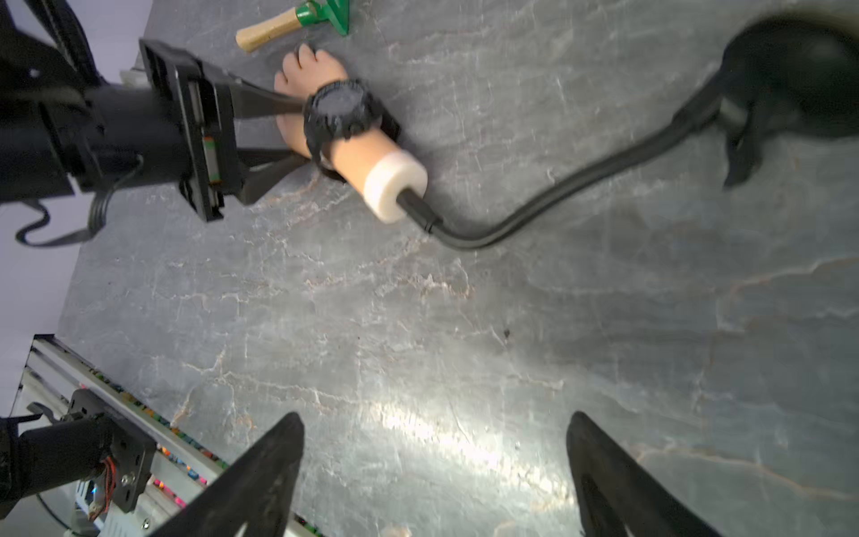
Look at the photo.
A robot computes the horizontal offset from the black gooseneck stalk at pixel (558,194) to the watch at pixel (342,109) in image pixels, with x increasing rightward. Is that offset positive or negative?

Negative

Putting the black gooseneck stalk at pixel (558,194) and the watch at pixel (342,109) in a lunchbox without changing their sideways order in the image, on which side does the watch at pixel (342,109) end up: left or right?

Left

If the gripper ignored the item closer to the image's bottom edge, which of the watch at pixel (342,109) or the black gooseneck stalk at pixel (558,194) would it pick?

The watch

